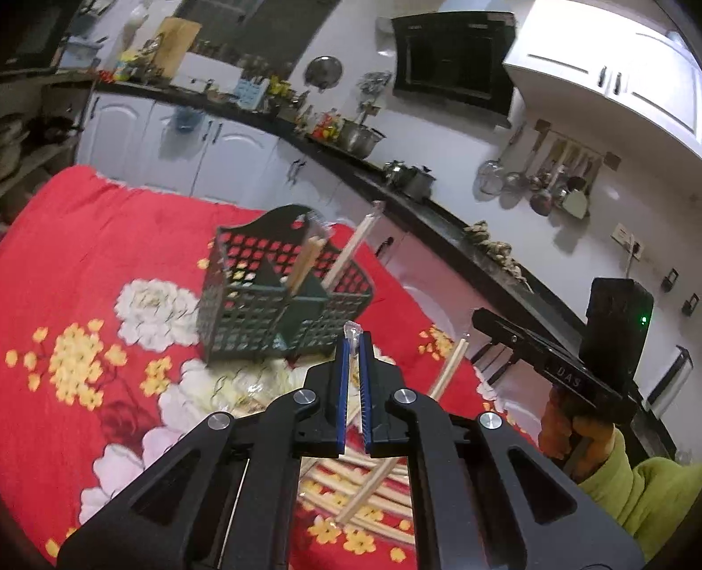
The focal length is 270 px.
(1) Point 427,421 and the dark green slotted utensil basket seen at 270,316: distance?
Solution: ~21.4 centimetres
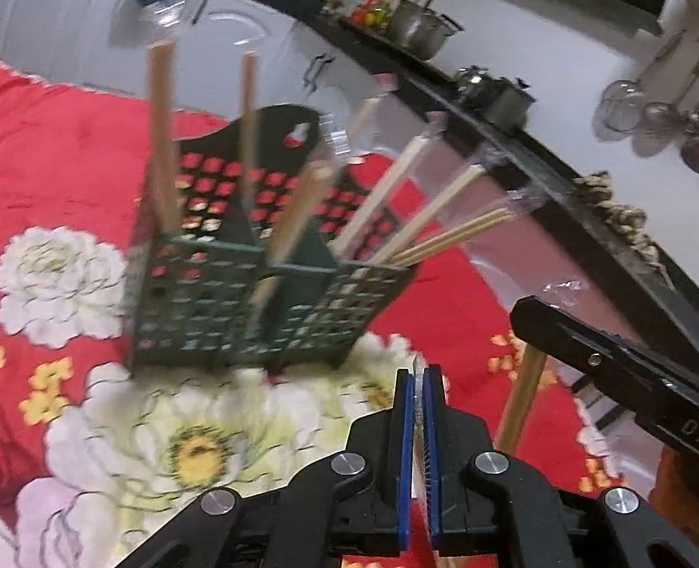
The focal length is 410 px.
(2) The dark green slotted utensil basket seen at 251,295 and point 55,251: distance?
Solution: ~16.7 centimetres
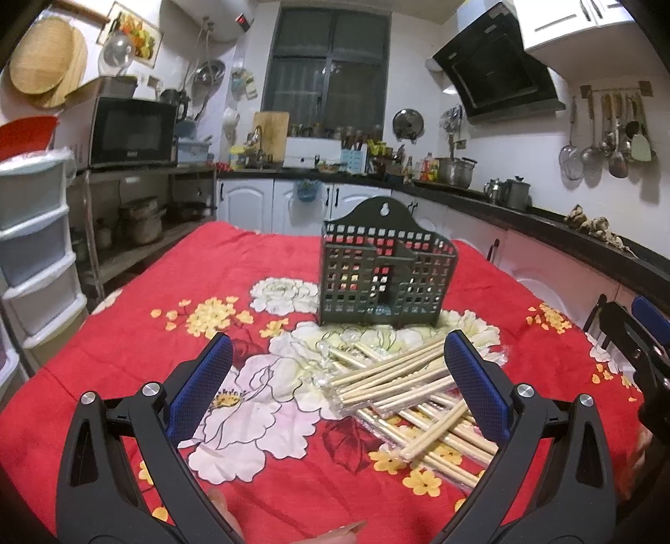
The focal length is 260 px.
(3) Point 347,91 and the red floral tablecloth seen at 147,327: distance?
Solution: ~253.5 centimetres
